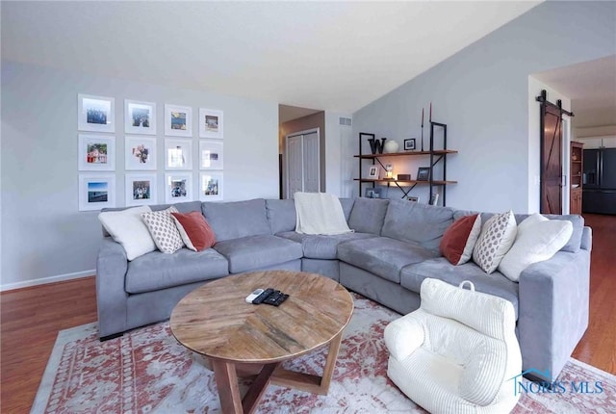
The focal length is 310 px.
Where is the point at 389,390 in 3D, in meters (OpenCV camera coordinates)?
(0.42, 0.95, 1.59)

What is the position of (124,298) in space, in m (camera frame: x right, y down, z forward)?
(-1.29, 0.65, 2.17)

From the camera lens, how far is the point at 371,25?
3375 mm

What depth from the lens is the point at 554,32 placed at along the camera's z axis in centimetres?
343

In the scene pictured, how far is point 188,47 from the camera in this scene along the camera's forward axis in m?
3.24

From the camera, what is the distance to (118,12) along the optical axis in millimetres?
2619

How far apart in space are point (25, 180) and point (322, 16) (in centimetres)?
348

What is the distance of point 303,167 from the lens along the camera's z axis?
627 cm

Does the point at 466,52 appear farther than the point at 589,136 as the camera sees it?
No

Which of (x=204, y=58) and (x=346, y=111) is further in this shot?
(x=346, y=111)

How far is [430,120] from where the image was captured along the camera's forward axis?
4.57 meters

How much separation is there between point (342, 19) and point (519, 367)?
3.29 meters

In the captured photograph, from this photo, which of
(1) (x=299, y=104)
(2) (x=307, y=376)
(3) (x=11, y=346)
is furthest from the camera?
(1) (x=299, y=104)

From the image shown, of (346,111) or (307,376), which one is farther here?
(346,111)

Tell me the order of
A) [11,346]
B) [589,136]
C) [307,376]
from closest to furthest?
[307,376] < [11,346] < [589,136]

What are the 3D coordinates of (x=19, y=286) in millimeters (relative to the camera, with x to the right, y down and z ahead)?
(-2998, 826, 3193)

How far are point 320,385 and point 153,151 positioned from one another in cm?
343

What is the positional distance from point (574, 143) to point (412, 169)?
4.38m

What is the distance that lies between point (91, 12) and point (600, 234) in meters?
7.86

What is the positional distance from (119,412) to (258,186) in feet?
11.7

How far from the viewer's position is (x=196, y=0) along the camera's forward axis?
2.62 metres

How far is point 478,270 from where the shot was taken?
210 cm

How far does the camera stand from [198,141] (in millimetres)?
4176
